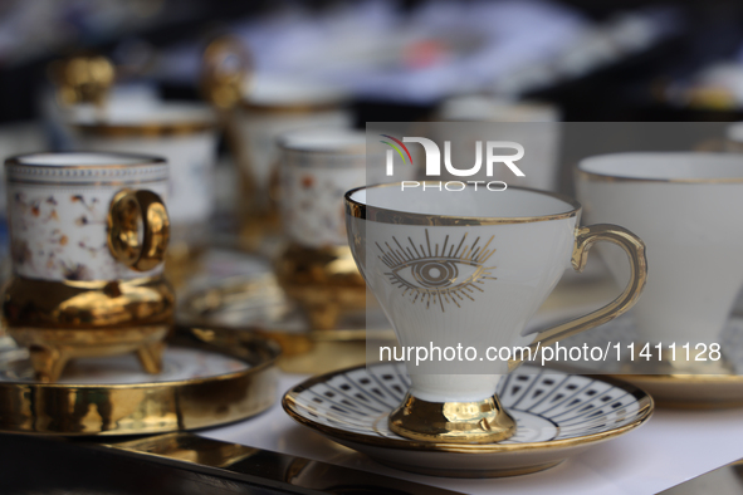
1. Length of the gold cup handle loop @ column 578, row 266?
6.1 centimeters.
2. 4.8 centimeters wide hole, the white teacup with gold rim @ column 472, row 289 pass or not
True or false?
False.
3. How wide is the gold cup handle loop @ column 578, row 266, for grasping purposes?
2.6 centimeters.
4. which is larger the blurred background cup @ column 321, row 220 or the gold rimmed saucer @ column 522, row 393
The gold rimmed saucer.
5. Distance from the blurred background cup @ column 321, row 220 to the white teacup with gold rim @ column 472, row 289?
19.3 centimeters.
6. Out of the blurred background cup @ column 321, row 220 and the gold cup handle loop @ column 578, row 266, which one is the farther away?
The blurred background cup.
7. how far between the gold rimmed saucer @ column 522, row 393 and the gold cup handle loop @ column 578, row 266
6.6 centimeters.
